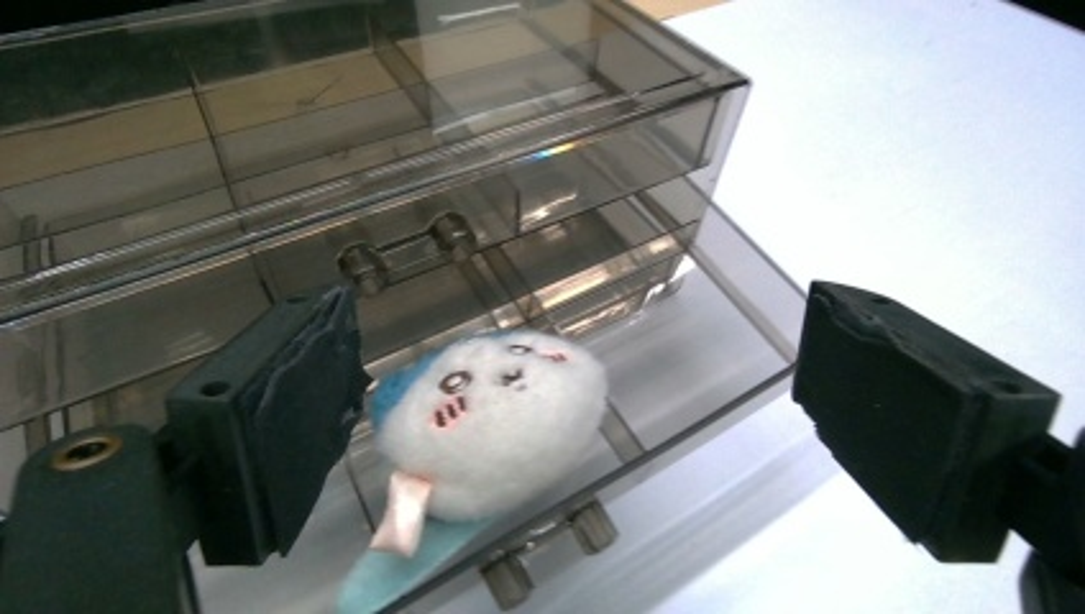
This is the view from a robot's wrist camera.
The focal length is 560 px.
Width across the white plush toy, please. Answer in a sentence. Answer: That'd be about 5.9 centimetres.
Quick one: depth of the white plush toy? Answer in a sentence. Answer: That's 13.2 centimetres.
